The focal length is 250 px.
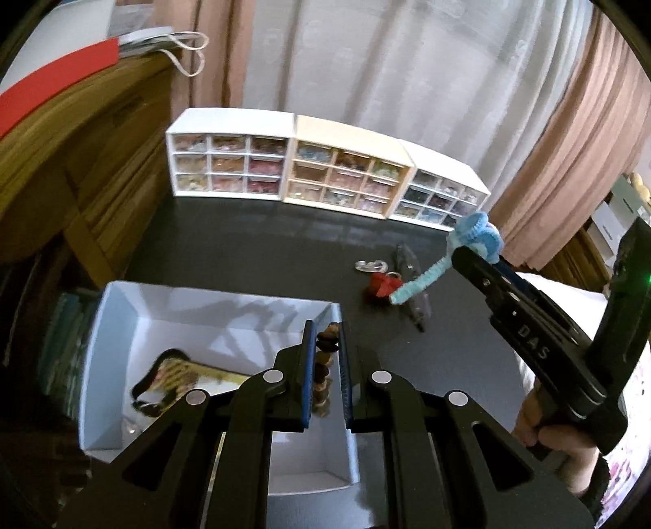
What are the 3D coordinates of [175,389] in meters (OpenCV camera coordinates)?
(-0.119, 0.096, 0.156)

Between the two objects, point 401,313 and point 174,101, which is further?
point 174,101

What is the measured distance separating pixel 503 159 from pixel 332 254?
0.964m

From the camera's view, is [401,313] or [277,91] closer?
[401,313]

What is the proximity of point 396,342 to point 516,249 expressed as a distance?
149.5 cm

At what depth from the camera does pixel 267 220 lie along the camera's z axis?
0.356 m

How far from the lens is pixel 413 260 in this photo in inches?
14.88

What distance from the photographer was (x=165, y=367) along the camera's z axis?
0.509 ft

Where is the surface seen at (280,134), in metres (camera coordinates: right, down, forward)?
(-0.059, -0.179, 0.297)

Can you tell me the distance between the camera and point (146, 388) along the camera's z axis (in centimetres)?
14.8

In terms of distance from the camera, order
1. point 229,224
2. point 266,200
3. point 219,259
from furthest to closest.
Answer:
point 266,200
point 229,224
point 219,259

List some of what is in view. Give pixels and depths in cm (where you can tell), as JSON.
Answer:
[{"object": "beaded bracelet", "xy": [325, 366]}, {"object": "red trinket", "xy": [380, 285], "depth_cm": 30.0}, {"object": "white box", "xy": [211, 303], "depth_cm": 20.6}]

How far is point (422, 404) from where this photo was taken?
0.211ft

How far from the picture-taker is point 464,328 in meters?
0.326

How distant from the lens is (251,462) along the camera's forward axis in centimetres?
4.2

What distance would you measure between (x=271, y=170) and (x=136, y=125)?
31.3 centimetres

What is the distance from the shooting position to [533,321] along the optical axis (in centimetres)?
8.7

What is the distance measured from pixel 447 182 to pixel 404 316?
24.4 centimetres
